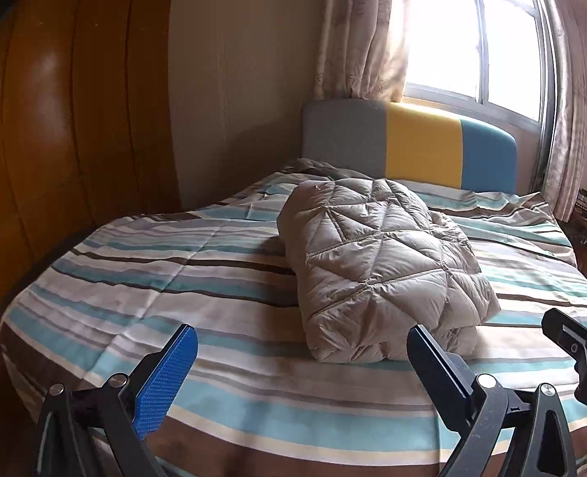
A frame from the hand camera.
[request] Not the pixel distance, the real one: how far is pixel (320,219) from the striped bed @ (145,277)?
[reply] Around 0.335m.
[request] How far apart are pixel (423,115) and the striped duvet @ (228,269) in real space, point to point?
[reply] Around 1.075m.
[request] how much deeper in the frame is the striped duvet @ (228,269) than pixel (320,219)
[reply] Around 0.082m.
[request] Which has the larger distance to the camera, pixel (423,115) or the striped bed @ (145,277)?
[reply] Pixel (423,115).
